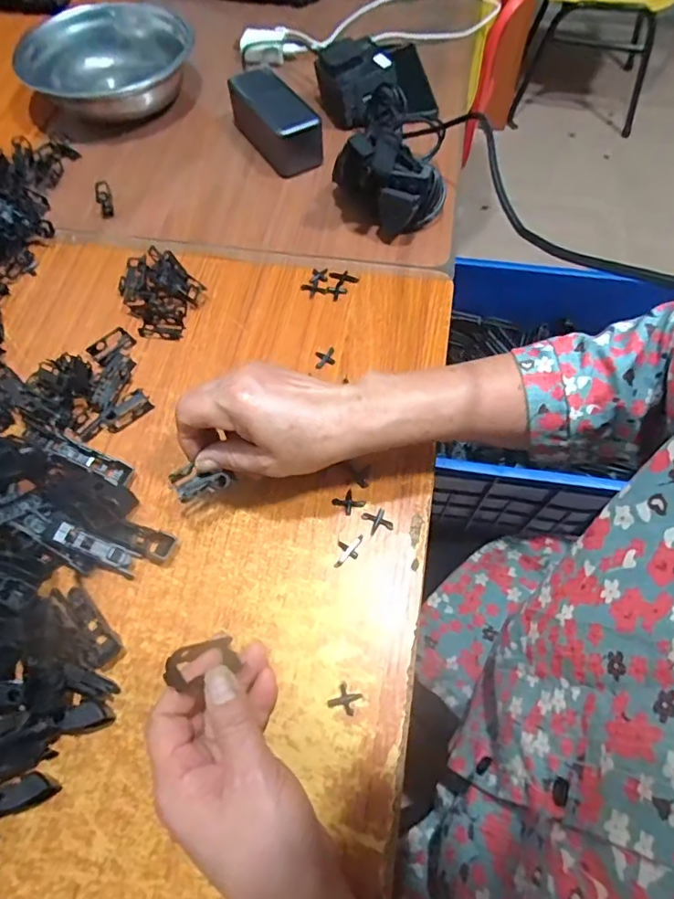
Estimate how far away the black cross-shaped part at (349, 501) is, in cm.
39.3
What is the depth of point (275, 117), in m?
0.555
